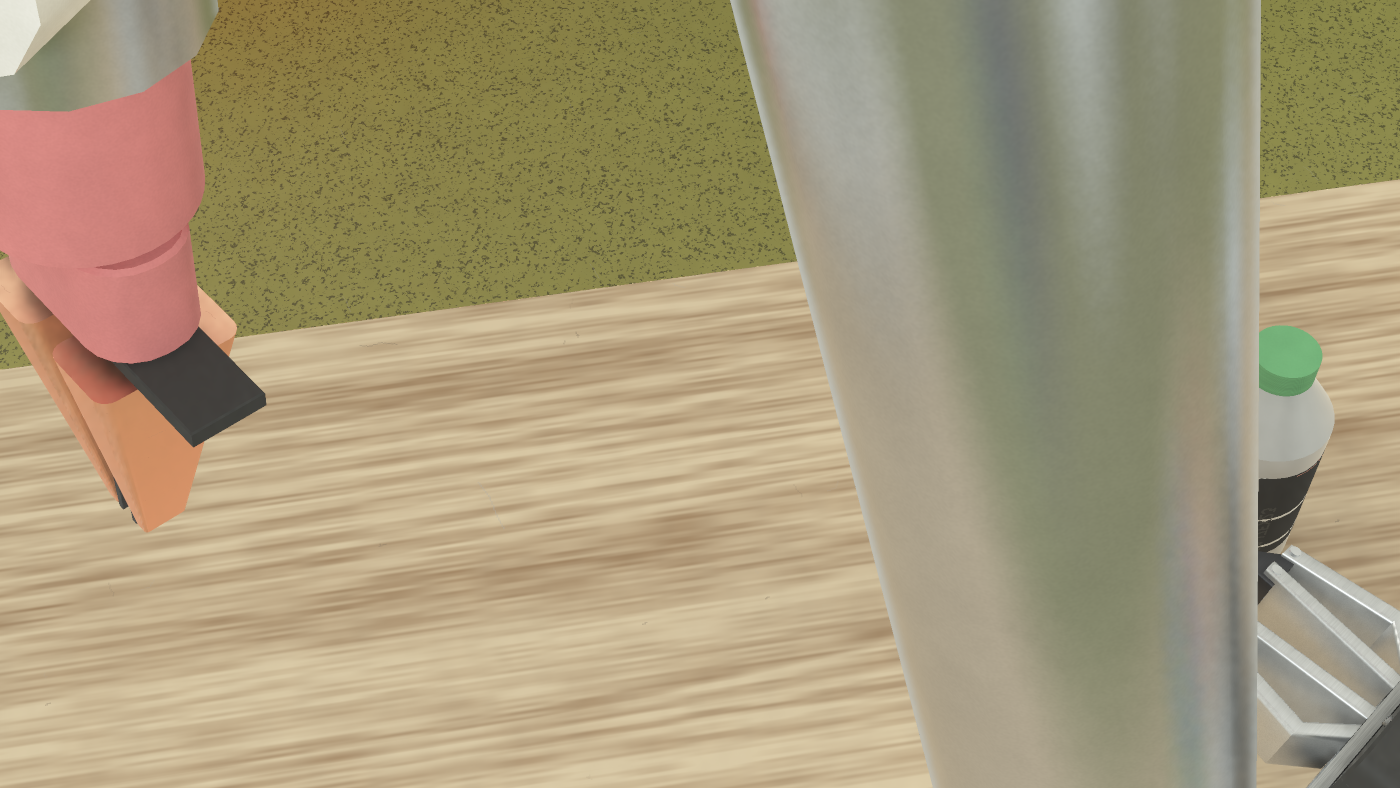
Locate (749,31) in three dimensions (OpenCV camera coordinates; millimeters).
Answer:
(7, -52, 249)

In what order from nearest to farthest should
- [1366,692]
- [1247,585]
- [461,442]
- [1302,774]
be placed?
1. [1247,585]
2. [1366,692]
3. [1302,774]
4. [461,442]

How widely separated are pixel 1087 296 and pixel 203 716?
662 mm

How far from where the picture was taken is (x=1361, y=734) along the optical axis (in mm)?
643

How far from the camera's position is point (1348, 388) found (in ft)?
3.004

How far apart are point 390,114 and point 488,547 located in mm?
1289

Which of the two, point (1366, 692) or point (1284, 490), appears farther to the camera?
point (1284, 490)

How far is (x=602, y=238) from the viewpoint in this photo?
1930mm

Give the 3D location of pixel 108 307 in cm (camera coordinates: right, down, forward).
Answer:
(-15.2, -2.2, 44.4)

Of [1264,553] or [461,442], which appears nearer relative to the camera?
[1264,553]

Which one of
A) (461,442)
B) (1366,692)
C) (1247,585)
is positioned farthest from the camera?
(461,442)

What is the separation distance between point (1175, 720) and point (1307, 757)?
335mm

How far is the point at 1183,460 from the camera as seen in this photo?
11.29 inches

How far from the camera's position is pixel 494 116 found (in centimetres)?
205.9

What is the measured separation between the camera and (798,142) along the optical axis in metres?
0.251

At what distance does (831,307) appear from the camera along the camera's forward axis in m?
0.278

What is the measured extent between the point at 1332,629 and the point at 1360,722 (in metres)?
0.039

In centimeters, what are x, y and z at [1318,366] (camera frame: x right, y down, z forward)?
(26.9, -1.2, 75.5)

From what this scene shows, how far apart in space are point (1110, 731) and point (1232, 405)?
0.080 m

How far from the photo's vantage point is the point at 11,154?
0.401m

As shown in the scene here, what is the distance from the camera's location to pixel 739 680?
823mm

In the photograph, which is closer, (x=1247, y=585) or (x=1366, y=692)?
(x=1247, y=585)

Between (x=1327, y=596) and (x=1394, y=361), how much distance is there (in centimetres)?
28.7
